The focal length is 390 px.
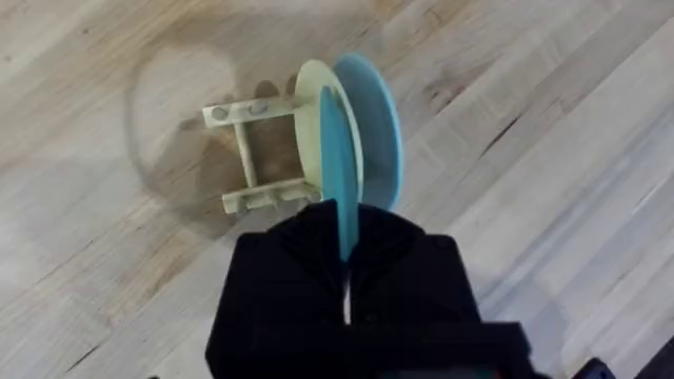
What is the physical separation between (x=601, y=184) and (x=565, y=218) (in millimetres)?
56

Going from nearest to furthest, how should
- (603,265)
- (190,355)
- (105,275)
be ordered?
1. (105,275)
2. (190,355)
3. (603,265)

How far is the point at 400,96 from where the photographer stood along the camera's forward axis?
0.340m

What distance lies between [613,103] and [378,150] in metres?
0.314

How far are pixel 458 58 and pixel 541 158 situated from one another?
134mm

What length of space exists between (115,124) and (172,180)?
5.7cm

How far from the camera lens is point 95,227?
294 mm

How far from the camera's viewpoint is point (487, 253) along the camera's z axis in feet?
1.258

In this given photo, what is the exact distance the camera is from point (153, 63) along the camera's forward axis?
28.9 centimetres

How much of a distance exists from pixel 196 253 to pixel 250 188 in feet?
0.231

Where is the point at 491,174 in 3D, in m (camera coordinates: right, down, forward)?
(0.145, -0.009, 0.373)

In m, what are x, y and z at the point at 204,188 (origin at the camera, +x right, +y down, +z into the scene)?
(-0.110, 0.004, 0.310)

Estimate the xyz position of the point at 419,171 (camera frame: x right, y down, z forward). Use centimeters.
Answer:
(7.2, -1.2, 35.4)

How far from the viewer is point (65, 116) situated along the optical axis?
0.919 feet

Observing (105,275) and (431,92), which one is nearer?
(105,275)

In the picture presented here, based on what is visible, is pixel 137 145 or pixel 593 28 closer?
pixel 137 145

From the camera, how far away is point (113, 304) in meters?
0.304

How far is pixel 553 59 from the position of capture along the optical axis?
14.69 inches

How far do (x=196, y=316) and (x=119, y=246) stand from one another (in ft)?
0.273

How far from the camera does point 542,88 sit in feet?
1.229

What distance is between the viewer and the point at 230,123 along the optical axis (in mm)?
294

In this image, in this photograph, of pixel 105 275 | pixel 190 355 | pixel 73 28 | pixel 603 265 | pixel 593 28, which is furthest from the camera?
pixel 603 265

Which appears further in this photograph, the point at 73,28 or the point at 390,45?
the point at 390,45
